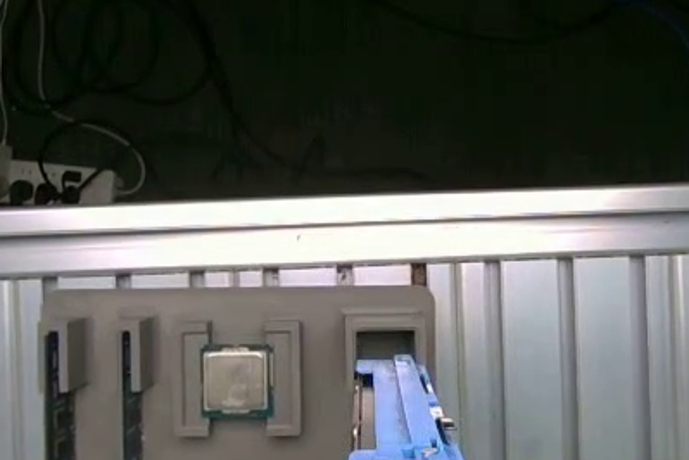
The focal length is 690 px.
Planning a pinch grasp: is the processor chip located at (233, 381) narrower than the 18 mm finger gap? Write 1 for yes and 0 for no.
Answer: 0
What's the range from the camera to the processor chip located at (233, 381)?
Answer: I'd say 34.9 cm.
